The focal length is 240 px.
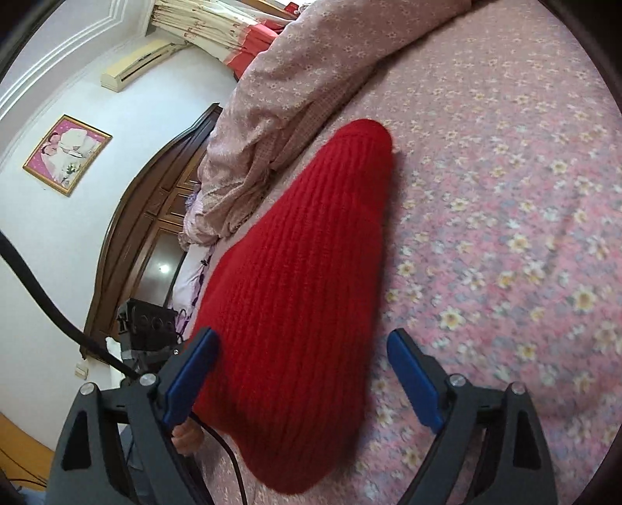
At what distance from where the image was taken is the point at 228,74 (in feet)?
5.990

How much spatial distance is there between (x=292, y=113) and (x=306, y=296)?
33.4 cm

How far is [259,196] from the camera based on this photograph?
552 millimetres

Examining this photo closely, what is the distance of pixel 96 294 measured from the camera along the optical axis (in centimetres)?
99.7

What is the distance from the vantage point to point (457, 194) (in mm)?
116

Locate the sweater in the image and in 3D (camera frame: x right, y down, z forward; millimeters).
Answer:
(296, 295), at (-2, 15, 114)

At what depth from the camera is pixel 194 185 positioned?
4.497ft

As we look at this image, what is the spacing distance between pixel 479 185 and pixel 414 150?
79 millimetres

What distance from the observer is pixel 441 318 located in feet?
0.326

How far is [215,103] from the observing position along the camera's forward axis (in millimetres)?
1659

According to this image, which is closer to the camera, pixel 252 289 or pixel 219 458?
pixel 252 289

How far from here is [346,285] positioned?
12.2 cm

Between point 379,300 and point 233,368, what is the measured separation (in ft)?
0.307

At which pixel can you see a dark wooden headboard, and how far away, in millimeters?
(132, 241), 1187 millimeters

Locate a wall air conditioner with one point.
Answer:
[136,64]

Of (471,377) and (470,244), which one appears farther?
(470,244)

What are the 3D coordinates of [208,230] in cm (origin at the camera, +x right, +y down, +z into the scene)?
(-34.2, -12.9, 83.3)

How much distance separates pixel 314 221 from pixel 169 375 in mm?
104

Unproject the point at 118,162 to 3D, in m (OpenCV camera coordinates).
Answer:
(-1.288, -0.730, 1.201)
